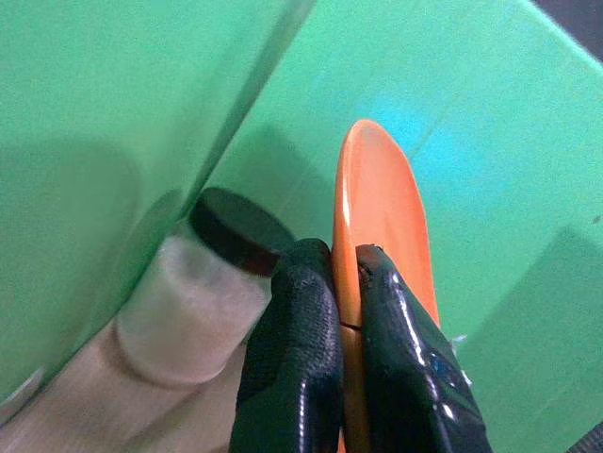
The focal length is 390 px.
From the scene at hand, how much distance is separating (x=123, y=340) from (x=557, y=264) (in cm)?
45.2

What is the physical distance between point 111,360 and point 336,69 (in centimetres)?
32.4

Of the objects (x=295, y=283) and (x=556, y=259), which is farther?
(x=556, y=259)

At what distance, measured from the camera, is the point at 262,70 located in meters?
0.347

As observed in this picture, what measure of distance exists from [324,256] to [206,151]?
0.979 feet

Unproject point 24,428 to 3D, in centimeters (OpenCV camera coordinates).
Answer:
(-17.9, 12.9, 24.4)

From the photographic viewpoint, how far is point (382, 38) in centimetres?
34.9

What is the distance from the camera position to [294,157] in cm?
38.0

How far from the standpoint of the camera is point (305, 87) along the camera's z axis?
359mm

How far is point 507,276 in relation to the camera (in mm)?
428

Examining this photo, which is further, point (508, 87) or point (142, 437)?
point (508, 87)

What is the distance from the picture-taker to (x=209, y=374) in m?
0.352

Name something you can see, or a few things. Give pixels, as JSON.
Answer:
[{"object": "white jar", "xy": [189, 310]}]

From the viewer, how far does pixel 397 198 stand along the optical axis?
0.210m

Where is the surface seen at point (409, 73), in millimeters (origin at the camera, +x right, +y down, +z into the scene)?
(98, -143, 360)

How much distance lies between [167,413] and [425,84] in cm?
36.9

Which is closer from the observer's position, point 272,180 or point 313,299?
point 313,299

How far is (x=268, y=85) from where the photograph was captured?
0.357 m
